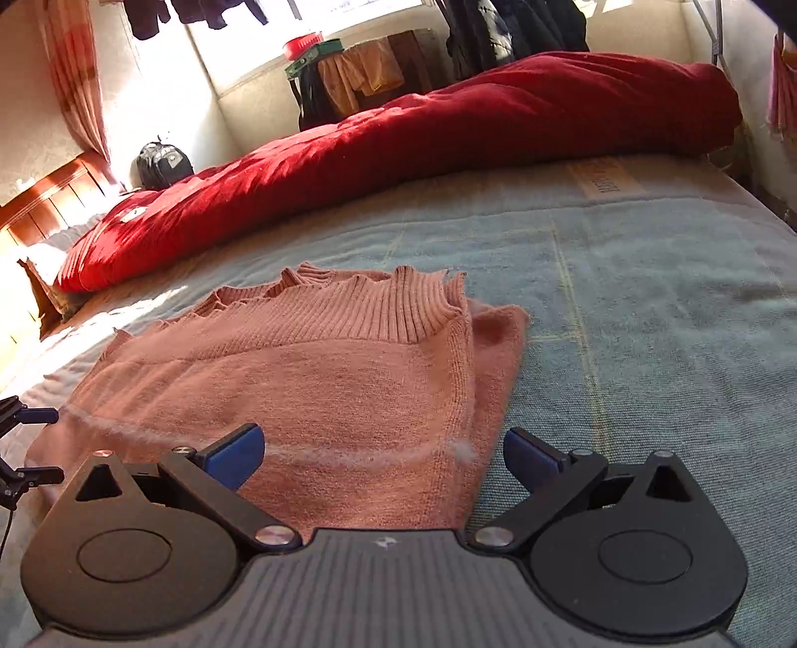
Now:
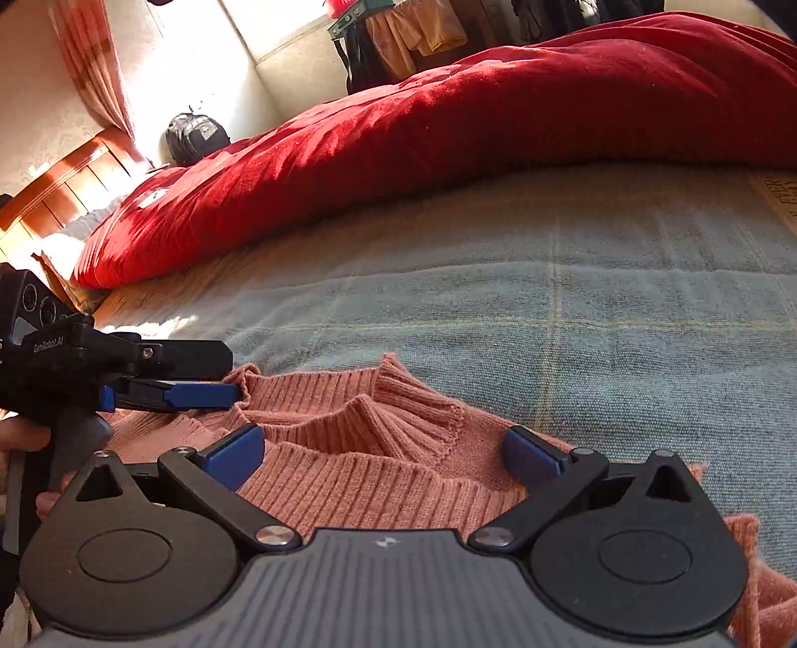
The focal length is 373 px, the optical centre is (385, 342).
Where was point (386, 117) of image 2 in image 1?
[319, 152]
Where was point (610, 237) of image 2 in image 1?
[440, 207]
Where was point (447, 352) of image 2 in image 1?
[339, 264]
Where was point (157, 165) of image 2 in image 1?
[129, 188]
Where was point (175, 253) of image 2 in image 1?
[163, 250]
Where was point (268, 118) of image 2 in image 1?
[228, 150]
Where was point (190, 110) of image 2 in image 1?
[158, 139]
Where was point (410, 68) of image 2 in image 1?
[354, 106]
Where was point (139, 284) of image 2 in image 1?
[123, 283]
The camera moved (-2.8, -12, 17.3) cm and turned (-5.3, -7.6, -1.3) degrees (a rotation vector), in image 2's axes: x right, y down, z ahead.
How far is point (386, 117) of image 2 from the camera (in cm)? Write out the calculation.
Same point in image 1: (319, 152)
Lens distortion: too large to triangulate
Depth by eye ≈ 32.0 cm
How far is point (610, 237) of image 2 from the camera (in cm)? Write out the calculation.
Same point in image 1: (440, 207)
Lens distortion: too large to triangulate
Depth by eye ≈ 20.4 cm
